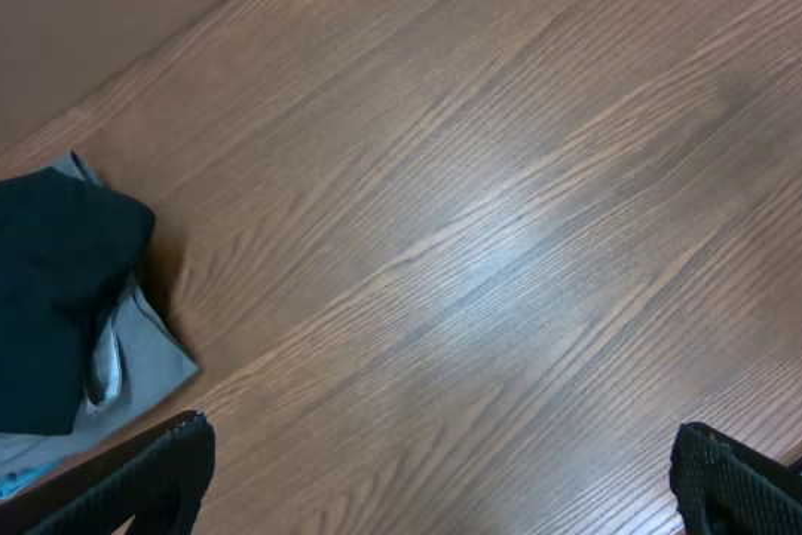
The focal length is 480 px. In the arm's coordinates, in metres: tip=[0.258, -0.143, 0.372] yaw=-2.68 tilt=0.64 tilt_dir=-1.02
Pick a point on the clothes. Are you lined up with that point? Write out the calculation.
Clothes: pixel (36, 297)
Where the gripper would land, going straight down: (472, 375)
Gap right in the picture ≈ -0.338 m
Gap up in the picture ≈ 0.060 m
Picture right, in the arm's axes = (cos(yaw), sin(yaw)) = (cos(-2.68), sin(-2.68)) = (-0.895, -0.445)
Picture up, in the arm's axes = (-sin(yaw), cos(yaw)) = (0.445, -0.895)
Move = gap right × picture right + gap up × picture up = -0.338 × (-0.895, -0.445) + 0.060 × (0.445, -0.895) = (0.329, 0.097) m
Goal = tip + move = (0.258, -0.143) + (0.329, 0.097) = (0.587, -0.046) m
Distance to move = √(0.329² + 0.097²) = 0.343 m
Lined up (within 0.02 m)? 0.343 ≥ 0.02, so no
